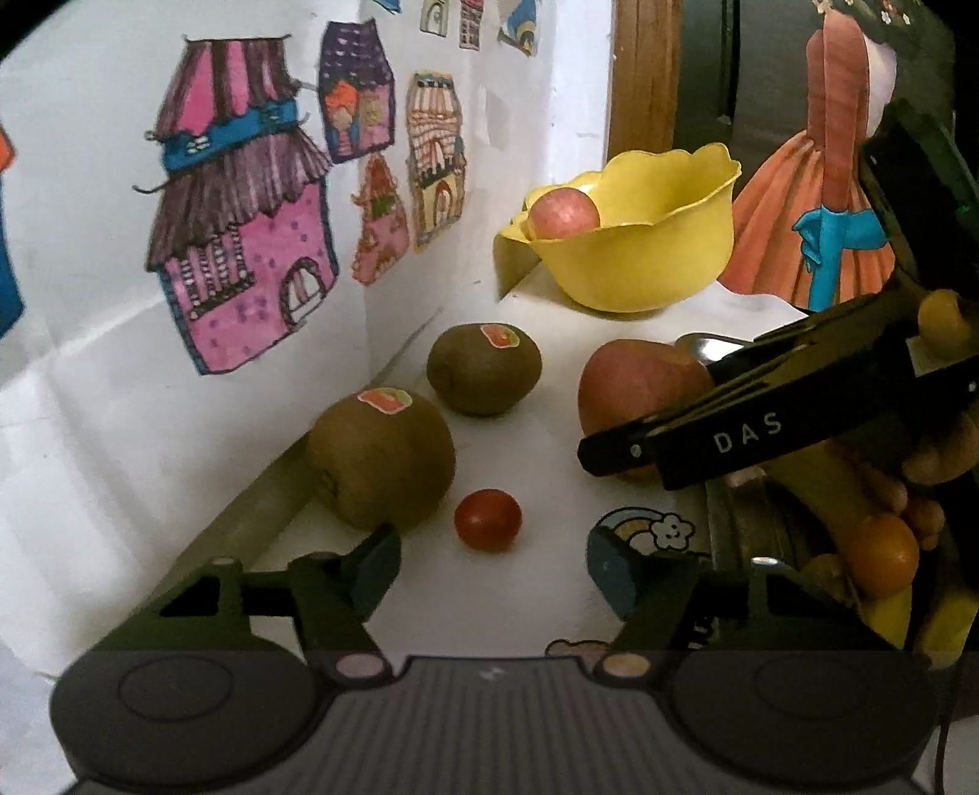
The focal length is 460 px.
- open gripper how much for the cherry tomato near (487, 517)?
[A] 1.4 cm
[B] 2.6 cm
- [B] 2.6 cm
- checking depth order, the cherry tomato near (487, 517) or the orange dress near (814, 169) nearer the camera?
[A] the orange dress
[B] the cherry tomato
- [B] the cherry tomato
